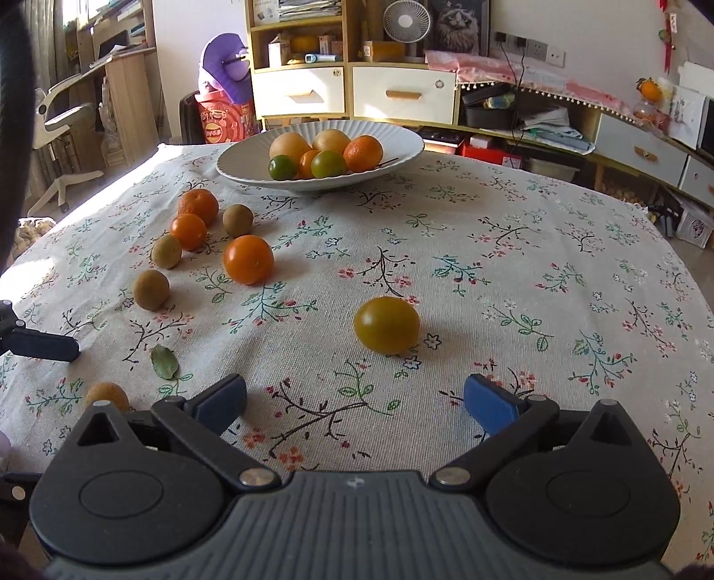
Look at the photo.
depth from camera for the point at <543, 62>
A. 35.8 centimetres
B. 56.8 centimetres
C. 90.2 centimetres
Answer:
C
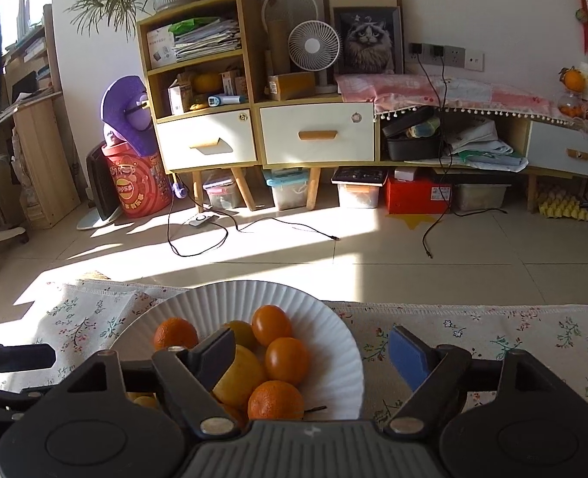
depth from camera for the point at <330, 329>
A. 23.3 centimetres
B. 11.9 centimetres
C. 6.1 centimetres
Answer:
A
